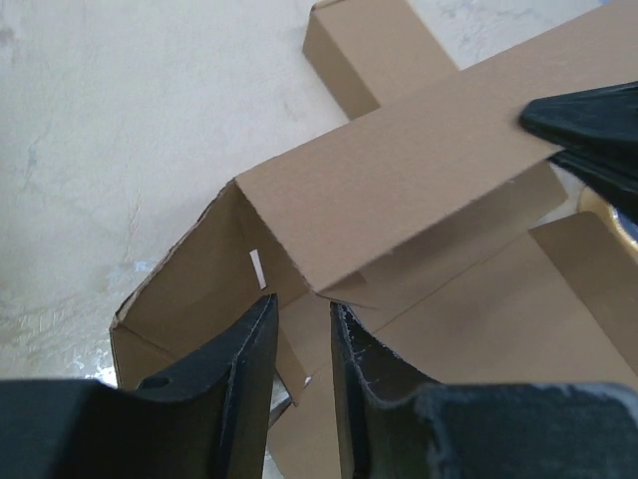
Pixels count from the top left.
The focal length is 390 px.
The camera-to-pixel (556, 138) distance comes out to six inches.
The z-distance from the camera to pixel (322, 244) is five inches.
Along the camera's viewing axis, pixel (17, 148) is thirteen inches out.
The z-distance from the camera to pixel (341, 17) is fourteen inches.
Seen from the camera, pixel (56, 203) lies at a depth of twelve inches.
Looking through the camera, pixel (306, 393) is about twelve inches away.
